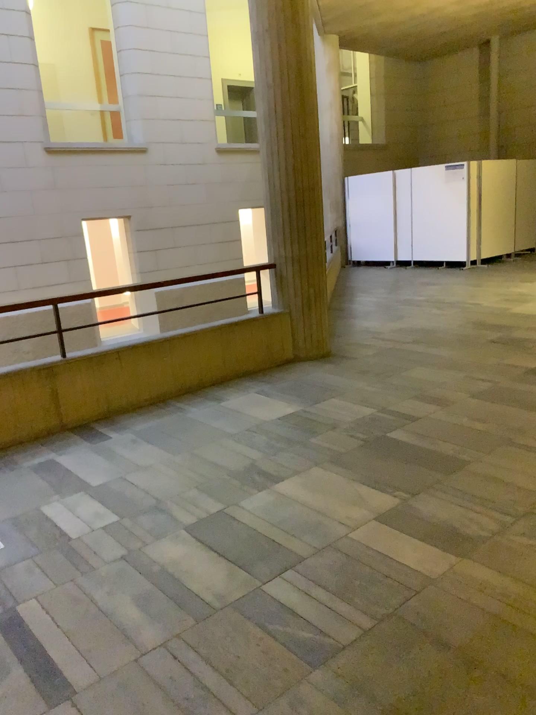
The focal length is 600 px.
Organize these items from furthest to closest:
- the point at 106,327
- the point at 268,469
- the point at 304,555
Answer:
the point at 106,327, the point at 268,469, the point at 304,555

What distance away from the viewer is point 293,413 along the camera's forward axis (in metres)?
4.19

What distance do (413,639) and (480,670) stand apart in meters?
0.22

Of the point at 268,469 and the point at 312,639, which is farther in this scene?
the point at 268,469

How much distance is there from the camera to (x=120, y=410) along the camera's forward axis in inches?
177

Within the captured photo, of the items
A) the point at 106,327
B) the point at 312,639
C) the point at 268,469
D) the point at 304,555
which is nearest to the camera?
the point at 312,639

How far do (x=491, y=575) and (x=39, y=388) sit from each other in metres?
3.10

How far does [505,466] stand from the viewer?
3098 millimetres

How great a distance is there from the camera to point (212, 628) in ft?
6.80

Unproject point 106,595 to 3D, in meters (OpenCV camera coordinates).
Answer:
(-0.62, 0.95, 2.31)

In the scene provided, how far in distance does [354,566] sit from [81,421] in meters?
2.60

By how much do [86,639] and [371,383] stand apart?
3115 millimetres

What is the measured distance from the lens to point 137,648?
202cm

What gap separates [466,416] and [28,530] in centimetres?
267

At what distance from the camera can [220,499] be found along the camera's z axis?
3.02 meters

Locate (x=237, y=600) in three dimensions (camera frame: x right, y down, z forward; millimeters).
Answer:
(-110, 932, 2211)

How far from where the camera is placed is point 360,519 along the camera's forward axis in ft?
8.89

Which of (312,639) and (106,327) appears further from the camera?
(106,327)

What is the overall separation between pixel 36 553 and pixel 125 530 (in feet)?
1.29

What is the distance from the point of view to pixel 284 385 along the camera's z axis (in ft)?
15.9

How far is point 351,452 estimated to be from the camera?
3.45 metres

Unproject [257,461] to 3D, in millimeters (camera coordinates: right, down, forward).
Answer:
(-58, 646, 3457)
